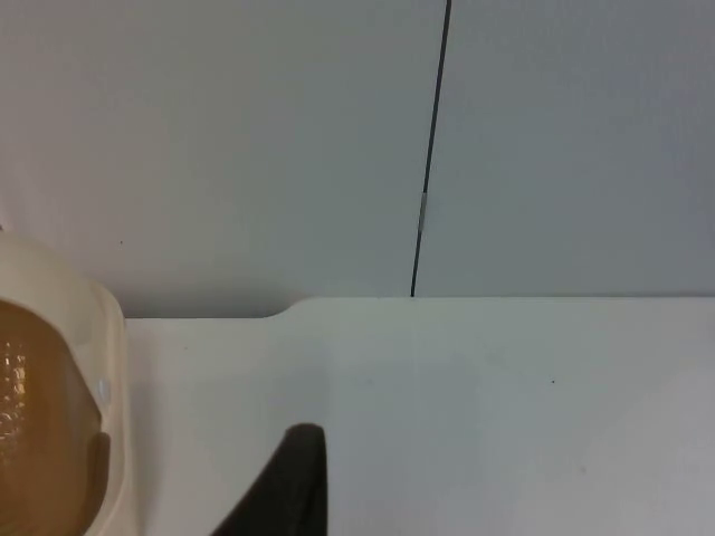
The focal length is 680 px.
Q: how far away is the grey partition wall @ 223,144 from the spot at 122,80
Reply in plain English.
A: The spot at 122,80 and the grey partition wall @ 223,144 are 9.2 centimeters apart.
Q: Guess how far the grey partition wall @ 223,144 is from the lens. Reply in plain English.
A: Seen from the camera, the grey partition wall @ 223,144 lies at a depth of 57.7 centimeters.
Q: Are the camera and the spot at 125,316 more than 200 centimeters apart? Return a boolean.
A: false
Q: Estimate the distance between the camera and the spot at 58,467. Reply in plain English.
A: Looking through the camera, the spot at 58,467 is about 41.2 centimeters away.
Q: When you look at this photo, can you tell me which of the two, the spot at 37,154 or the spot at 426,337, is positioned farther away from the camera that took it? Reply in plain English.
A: Of the spot at 37,154 and the spot at 426,337, the camera is farther from the spot at 426,337.
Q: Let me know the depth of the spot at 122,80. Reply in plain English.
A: In this image, the depth of the spot at 122,80 is roughly 53.2 centimeters.
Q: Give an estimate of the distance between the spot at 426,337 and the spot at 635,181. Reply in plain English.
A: Measured in 3D, the distance from the spot at 426,337 to the spot at 635,181 is 24.2 centimeters.
